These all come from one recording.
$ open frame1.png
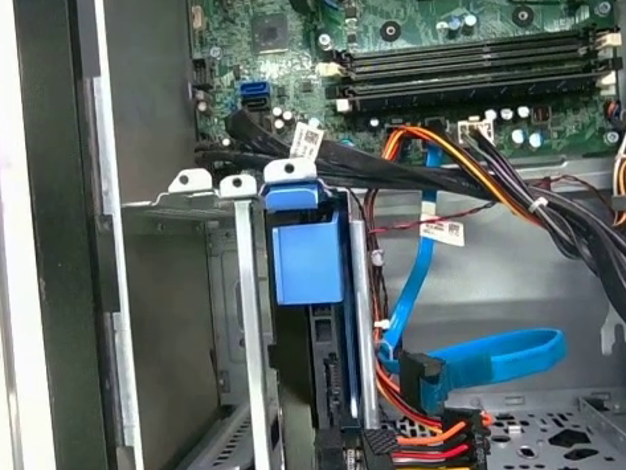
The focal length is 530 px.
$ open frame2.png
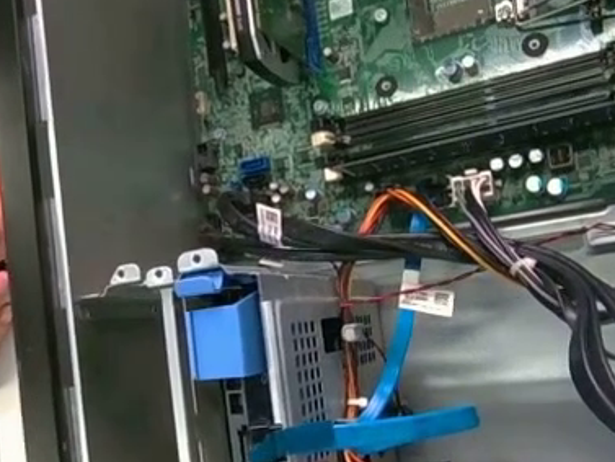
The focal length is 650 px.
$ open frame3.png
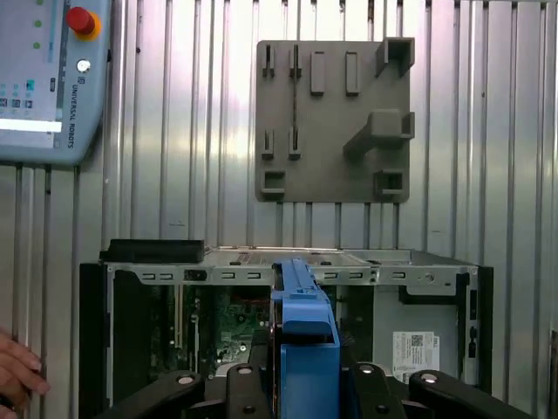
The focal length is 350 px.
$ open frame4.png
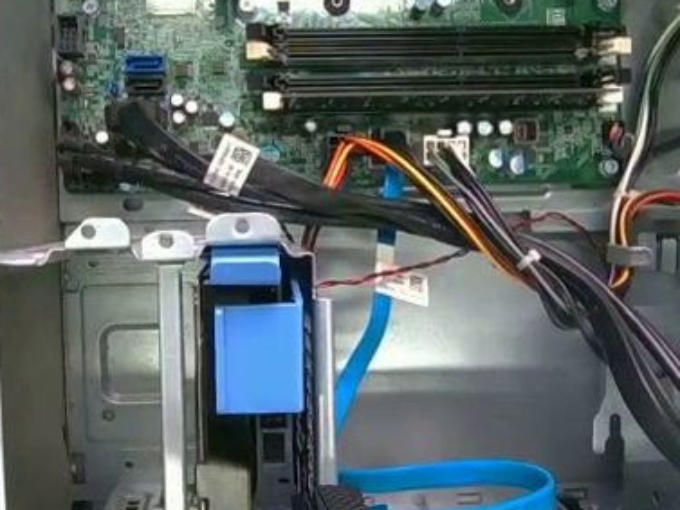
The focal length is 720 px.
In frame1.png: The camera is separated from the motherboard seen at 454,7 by 0.305 metres.
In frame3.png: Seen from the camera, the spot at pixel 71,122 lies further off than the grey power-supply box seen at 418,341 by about 0.121 metres.
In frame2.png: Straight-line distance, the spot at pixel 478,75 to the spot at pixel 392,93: 0.045 metres.
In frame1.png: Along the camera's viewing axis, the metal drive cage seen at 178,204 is 0.198 metres out.
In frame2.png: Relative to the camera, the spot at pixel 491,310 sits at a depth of 0.351 metres.
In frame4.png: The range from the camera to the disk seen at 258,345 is 0.170 metres.
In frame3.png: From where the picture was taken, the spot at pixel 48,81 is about 0.440 metres away.
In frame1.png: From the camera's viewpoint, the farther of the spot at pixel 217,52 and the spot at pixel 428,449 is the spot at pixel 217,52.
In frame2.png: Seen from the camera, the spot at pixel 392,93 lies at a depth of 0.363 metres.
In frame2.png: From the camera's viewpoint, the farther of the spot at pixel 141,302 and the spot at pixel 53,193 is the spot at pixel 141,302.
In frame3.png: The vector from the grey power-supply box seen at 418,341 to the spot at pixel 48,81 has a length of 0.526 metres.
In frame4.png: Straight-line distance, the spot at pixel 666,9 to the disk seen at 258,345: 0.270 metres.
